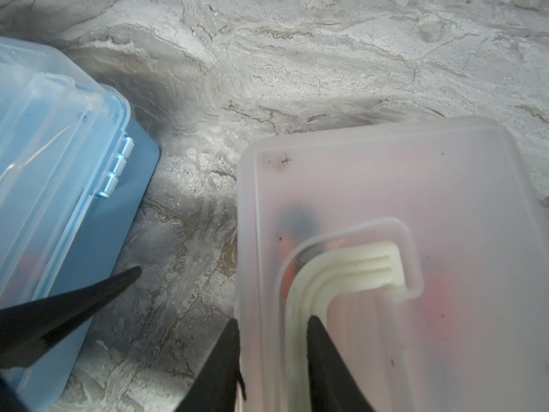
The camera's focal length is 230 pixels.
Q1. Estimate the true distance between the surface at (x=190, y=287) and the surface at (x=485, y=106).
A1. 35.4cm.

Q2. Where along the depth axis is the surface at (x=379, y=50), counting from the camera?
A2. 27.1cm.

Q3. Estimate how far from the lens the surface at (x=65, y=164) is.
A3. 17.1cm.

